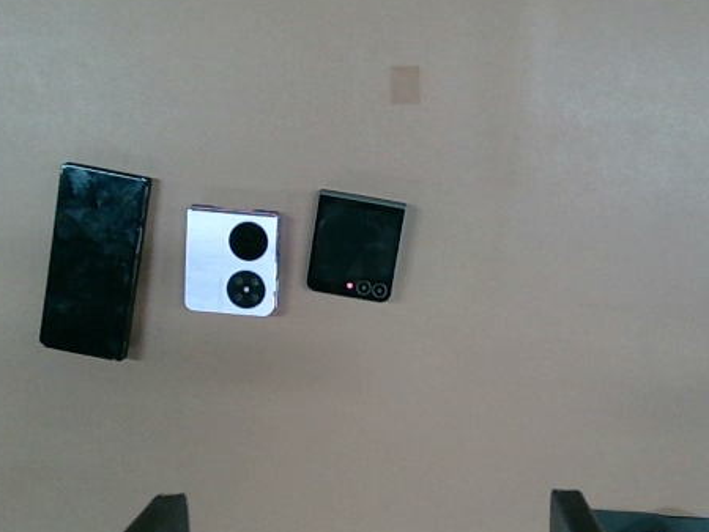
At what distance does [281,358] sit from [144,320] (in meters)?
0.121

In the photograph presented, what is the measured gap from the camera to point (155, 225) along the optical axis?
1.723ft

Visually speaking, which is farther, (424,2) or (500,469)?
(500,469)

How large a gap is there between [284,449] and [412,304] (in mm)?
171

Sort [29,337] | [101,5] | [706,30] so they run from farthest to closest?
1. [29,337]
2. [101,5]
3. [706,30]

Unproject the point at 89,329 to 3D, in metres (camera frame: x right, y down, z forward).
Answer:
(-0.221, 0.053, 0.530)

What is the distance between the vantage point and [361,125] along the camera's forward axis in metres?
0.499

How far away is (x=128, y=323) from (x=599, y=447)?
419mm

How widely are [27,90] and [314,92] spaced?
230mm

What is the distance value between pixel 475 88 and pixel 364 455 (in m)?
0.326

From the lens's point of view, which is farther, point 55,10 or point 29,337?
point 29,337

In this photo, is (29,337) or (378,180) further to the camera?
(29,337)

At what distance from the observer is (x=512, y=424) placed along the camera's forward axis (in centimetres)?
52.1

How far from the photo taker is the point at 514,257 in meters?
0.502

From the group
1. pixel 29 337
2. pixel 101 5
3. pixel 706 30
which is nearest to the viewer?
pixel 706 30

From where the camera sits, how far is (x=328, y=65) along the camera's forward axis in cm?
49.3

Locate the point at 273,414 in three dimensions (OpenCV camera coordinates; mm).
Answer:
(-70, 130, 538)

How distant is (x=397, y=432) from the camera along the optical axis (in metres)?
0.531

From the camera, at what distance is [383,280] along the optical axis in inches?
19.75

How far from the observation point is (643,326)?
1.641 feet

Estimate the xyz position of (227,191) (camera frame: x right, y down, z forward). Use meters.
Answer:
(-0.103, -0.062, 0.516)

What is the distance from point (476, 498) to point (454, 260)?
0.215 metres

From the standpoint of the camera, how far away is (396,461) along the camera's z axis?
53.4 centimetres
